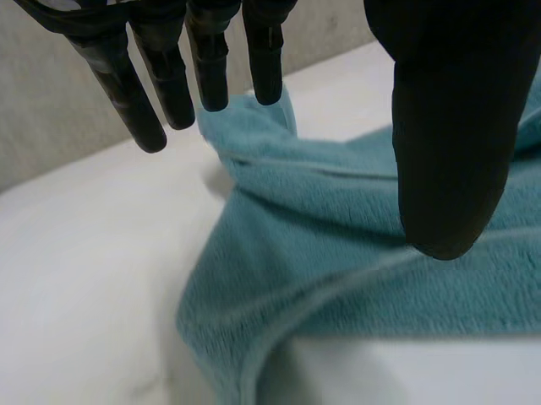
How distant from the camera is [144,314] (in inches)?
12.89

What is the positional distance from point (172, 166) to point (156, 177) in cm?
3.1

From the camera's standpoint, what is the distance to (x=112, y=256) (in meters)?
0.403

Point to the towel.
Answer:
[338,245]

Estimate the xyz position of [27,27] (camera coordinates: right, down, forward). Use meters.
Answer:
(-0.397, -0.291, 0.537)

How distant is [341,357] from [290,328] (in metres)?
0.045

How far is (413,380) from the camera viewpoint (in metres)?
0.233

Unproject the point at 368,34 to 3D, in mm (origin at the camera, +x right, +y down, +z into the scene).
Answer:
(228, -404, 775)

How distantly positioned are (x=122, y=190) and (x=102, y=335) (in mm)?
255

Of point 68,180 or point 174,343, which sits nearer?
point 174,343

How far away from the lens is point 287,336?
272mm

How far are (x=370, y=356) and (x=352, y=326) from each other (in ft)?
0.085

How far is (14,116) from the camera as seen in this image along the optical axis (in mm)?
581

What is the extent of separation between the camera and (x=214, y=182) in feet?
1.541

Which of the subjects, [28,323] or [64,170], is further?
[64,170]

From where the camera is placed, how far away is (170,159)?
21.84 inches

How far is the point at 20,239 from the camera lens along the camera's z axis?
473 millimetres

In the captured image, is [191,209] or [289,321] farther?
[191,209]
